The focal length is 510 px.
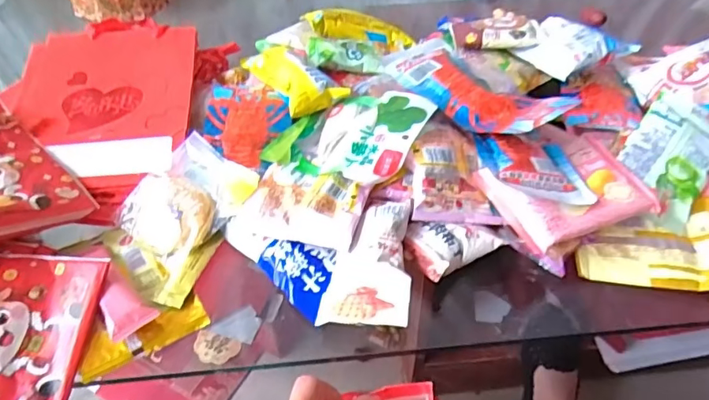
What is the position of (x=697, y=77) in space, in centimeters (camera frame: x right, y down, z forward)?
(37.3, -13.3, 55.4)

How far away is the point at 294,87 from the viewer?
0.561 meters

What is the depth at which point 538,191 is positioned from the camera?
0.447 meters

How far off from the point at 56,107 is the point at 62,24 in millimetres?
560

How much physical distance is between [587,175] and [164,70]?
0.502 m

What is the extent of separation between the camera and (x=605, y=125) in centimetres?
56.5

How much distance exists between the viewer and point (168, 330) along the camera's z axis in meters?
0.434

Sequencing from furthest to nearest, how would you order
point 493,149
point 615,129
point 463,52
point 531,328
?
point 531,328 > point 463,52 > point 615,129 > point 493,149

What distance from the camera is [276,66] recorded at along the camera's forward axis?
1.966 feet

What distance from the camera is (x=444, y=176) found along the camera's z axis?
1.560 feet

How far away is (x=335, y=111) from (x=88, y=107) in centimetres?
28.8

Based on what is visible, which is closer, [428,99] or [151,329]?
[151,329]

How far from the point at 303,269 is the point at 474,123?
0.217m

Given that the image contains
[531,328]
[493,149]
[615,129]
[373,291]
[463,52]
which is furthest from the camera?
[531,328]

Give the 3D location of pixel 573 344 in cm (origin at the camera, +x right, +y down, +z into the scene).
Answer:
(31.8, 20.9, 74.0)

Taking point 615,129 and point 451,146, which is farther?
point 615,129

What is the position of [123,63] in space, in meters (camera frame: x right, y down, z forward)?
(-0.294, -0.173, 0.648)

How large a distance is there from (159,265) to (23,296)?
0.358ft

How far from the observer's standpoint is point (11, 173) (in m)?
0.483

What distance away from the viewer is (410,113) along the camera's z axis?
502mm

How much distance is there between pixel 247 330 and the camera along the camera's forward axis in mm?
736

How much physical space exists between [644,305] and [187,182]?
0.628 m

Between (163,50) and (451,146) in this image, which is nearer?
(451,146)
